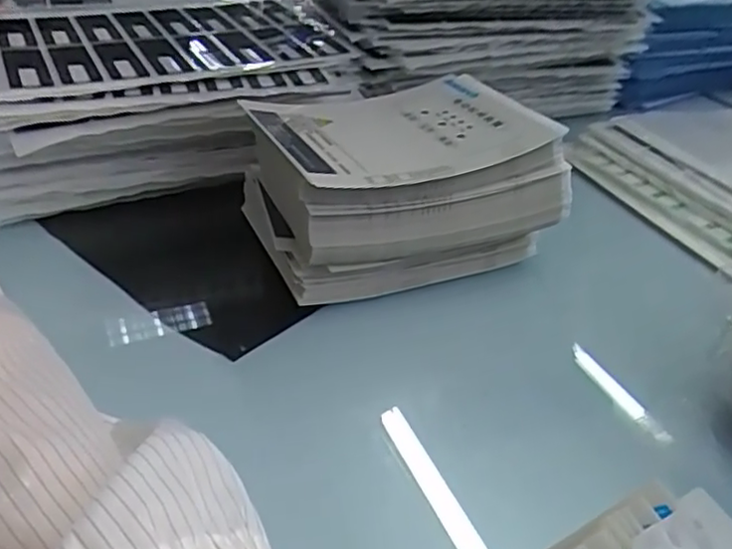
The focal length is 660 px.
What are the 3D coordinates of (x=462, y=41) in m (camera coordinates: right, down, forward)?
(0.086, -0.207, 0.582)

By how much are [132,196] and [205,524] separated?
355 millimetres

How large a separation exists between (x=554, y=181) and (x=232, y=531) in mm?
303

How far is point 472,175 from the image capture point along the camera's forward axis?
1.343 ft

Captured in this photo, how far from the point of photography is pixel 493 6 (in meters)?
0.58

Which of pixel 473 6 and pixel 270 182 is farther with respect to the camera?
pixel 473 6

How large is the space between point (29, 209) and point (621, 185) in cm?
48.4

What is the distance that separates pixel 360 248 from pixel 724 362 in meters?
0.21

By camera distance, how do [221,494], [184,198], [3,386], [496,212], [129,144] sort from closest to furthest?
[221,494], [3,386], [496,212], [129,144], [184,198]

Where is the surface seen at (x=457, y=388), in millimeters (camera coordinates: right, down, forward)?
(66, 83, 479)

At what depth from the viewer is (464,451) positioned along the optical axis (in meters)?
0.50

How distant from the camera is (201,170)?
20.76 inches

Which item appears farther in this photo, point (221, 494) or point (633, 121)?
point (633, 121)

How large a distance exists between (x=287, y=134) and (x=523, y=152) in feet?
0.49

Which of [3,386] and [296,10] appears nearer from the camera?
[3,386]

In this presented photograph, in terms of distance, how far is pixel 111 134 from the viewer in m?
0.47

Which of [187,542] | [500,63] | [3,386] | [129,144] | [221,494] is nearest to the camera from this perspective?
[187,542]

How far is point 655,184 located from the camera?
0.56 m

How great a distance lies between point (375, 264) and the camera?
0.41m

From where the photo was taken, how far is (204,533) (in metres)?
0.22

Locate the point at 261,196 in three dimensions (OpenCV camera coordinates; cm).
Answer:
(-7.8, -5.8, 48.6)

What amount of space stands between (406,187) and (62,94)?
9.89 inches

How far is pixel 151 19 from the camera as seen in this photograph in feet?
1.93
